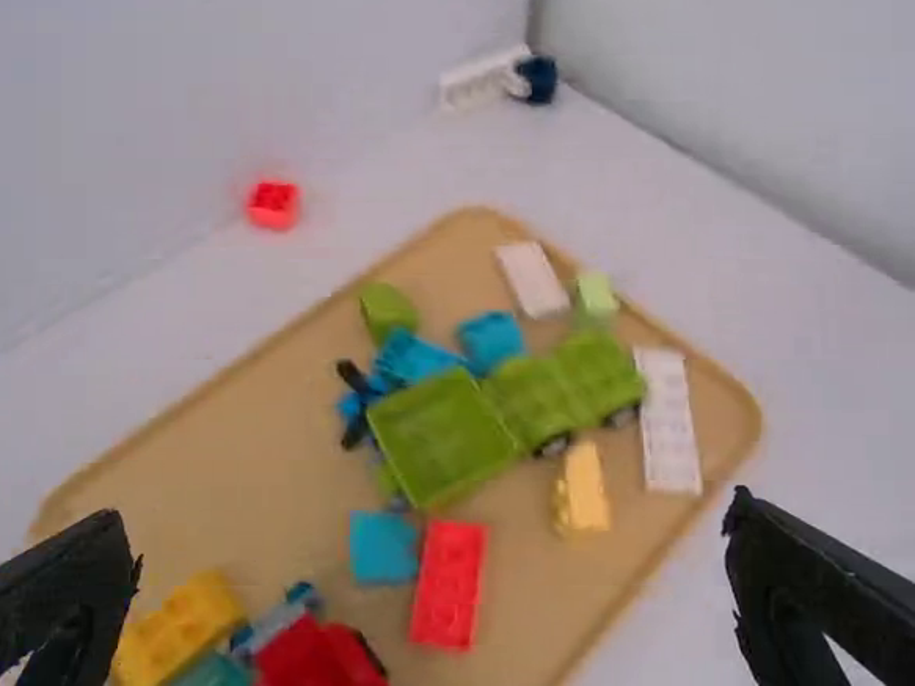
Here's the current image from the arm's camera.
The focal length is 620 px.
Q1. State the lateral offset of the pale yellow block with respect to the gripper tips.
(a) left: 0.085 m
(b) right: 0.085 m
A1. b

Q2. Could you work out how far sideways the hand needs to shift to line up with the brighter yellow brick?
(a) right: 0.122 m
(b) left: 0.122 m
A2. b

Q3. Suppose you drive the end effector forward by 0.2 m. Would you still come up short of the brighter yellow brick?
(a) No
(b) Yes
A3. a

Q4. Distance from the jaw tips to the pale yellow block along the approach axis?
(a) 0.351 m
(b) 0.186 m
A4. b

